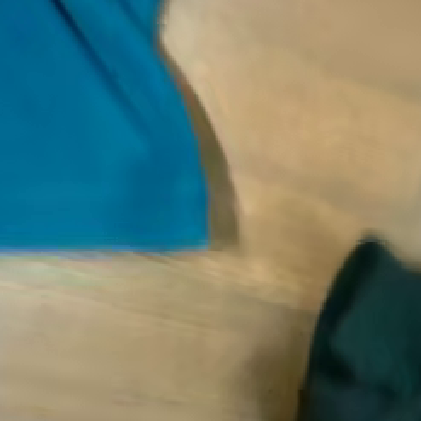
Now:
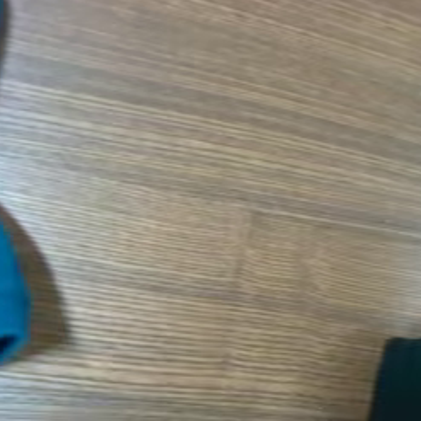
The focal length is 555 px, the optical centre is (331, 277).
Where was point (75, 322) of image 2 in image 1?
[244, 221]
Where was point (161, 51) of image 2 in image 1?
out of view
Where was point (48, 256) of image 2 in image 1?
[225, 144]
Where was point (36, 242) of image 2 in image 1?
[215, 126]
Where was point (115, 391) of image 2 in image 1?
[273, 298]
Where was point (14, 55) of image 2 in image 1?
out of view
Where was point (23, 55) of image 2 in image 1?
out of view
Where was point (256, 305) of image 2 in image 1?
out of view
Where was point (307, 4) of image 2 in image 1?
out of view
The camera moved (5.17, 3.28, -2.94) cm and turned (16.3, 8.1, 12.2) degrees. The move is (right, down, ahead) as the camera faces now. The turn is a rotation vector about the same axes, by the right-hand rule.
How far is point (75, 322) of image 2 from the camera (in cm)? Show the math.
Same point in image 1: (244, 221)
Lens distortion: small
With the camera's turn undone = (244, 221) rotated by (-16.3, -8.1, -12.2) degrees = (166, 410)
Parallax in x = 166 - 75 = 91 px
Pixels from centre = 166 - 331 = -165 px
Depth = (focal length * move right - pixels from centre * move ahead) / parallax = (555 * 5.17 - (-165) * (-2.94)) / 91 = (2869.35 - 485.1) / 91 = 2384.25 / 91 = 26.2 cm
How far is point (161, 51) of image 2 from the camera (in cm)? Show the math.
Same point in image 1: out of view, so can't triangulate
Depth by eye ≈ 28.6 cm
